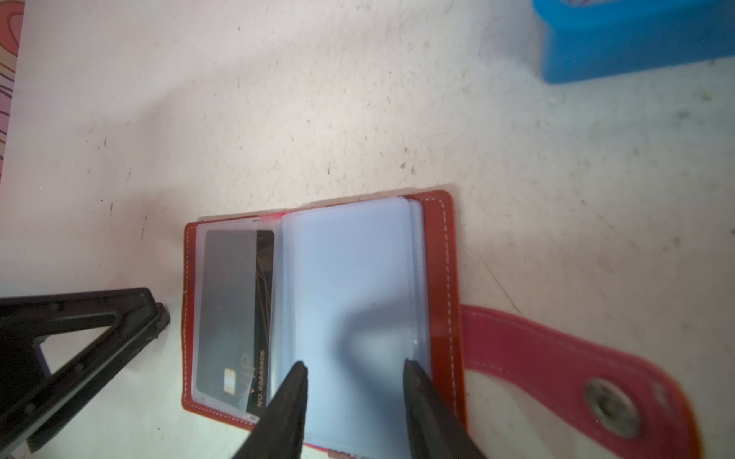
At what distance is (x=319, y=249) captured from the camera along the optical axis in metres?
0.117

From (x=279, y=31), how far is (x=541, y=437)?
21.2 centimetres

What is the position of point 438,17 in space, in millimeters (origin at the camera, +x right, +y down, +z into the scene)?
(37, -85, 111)

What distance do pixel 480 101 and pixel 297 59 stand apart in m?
0.099

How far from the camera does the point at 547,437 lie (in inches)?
3.30

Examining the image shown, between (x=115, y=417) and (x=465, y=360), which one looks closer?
(x=465, y=360)

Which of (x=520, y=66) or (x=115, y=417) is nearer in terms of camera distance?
(x=520, y=66)

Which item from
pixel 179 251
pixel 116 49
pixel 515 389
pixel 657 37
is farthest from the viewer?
pixel 116 49

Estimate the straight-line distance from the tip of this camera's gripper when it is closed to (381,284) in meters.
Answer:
0.033

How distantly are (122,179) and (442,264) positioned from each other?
26.1cm

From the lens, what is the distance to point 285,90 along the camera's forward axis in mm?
144

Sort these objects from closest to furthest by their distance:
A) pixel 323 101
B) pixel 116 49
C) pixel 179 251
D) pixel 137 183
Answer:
pixel 323 101
pixel 179 251
pixel 137 183
pixel 116 49

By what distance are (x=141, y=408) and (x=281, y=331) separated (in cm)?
14.6

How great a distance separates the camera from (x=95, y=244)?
22.7 cm

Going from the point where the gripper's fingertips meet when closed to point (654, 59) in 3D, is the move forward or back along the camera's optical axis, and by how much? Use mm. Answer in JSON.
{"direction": "back", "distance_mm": 20}

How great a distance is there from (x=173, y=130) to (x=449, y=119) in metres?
0.192

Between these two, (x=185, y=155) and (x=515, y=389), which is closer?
(x=515, y=389)

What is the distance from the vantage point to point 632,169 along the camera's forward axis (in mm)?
80

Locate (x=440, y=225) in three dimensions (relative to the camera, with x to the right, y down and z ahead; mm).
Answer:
(33, -1, 98)

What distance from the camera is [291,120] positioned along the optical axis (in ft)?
0.460

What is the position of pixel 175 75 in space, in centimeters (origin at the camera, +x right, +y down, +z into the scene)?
(-13.4, -10.8, 19.5)

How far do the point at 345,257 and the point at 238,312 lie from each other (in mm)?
68

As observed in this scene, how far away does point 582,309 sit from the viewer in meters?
0.083

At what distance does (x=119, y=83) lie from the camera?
0.234 meters

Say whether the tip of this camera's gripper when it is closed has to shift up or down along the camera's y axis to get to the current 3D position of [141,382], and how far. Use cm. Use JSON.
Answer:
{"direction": "down", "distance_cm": 5.2}

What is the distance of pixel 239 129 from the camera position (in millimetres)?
158

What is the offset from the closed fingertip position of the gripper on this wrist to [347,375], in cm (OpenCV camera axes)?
(-0.1, 0.7, 1.2)
